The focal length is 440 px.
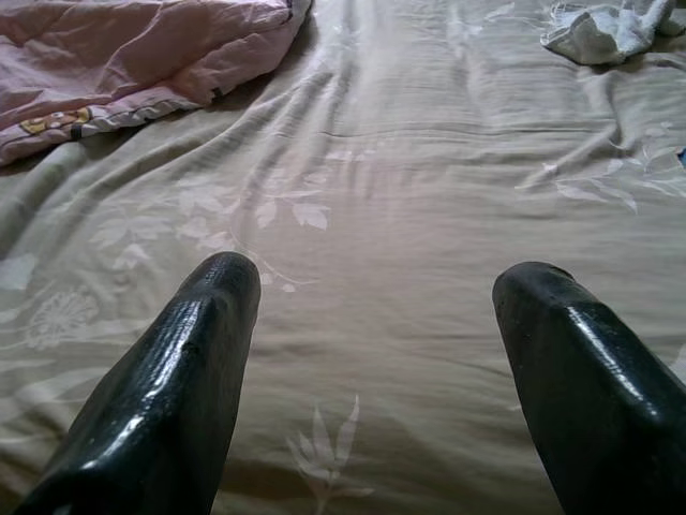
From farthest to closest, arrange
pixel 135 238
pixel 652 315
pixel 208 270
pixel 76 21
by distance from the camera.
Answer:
pixel 76 21, pixel 135 238, pixel 652 315, pixel 208 270

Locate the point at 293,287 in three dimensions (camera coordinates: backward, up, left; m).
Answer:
(-0.349, -0.024, 0.042)

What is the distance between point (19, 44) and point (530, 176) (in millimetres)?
650

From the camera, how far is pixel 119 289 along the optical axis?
1.162 feet

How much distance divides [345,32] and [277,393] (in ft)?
1.862

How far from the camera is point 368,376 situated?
0.295 meters

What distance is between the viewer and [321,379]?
0.973 feet

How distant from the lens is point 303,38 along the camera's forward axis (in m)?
0.642

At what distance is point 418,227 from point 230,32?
0.367 m

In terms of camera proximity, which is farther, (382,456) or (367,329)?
(367,329)

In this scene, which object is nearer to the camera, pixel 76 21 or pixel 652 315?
pixel 652 315

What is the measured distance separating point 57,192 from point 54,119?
0.355 feet

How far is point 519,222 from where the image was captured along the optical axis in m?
0.383

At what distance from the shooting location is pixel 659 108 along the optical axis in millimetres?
492

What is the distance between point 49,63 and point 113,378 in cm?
64.7

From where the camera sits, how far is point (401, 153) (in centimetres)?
46.1

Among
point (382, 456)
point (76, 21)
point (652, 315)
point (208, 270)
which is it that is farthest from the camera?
point (76, 21)

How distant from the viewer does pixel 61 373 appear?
1.004ft

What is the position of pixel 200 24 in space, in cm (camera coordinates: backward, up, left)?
(-53.3, 29.0, 18.0)

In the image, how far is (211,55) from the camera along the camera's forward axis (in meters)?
0.538

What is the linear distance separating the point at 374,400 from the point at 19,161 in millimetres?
481

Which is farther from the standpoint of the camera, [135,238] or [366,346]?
[135,238]

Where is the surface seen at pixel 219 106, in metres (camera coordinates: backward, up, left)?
(-0.538, 0.188, 0.158)
